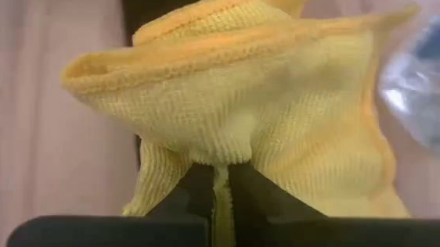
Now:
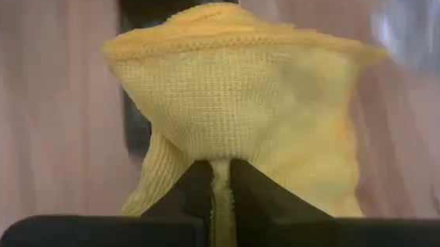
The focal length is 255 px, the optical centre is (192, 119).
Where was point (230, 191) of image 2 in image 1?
on the gripper
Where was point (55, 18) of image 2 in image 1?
out of view
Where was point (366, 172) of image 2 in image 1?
hidden
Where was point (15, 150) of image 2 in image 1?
out of view
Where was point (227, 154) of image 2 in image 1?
moved
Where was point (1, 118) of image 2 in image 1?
out of view
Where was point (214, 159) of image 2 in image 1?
moved
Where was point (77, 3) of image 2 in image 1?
out of view
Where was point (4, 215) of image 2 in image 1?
out of view
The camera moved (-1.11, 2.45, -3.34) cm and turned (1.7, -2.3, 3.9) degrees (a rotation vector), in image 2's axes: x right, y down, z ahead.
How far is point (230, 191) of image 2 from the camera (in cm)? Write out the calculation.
Match in image 1: it moves with the camera, so can't triangulate
Estimated depth ≈ 8.8 cm
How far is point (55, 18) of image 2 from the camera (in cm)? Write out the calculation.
Match in image 1: out of view, so can't triangulate
Estimated depth ≈ 15.1 cm
